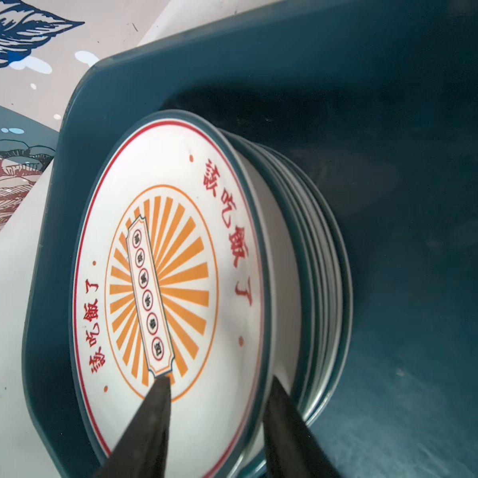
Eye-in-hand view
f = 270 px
forward gap from the fingertips along the tool axis to the top plate seen at (166,269) - 6 centimeters
L/R of the top plate seen at (166,269) w.r.t. gripper - left
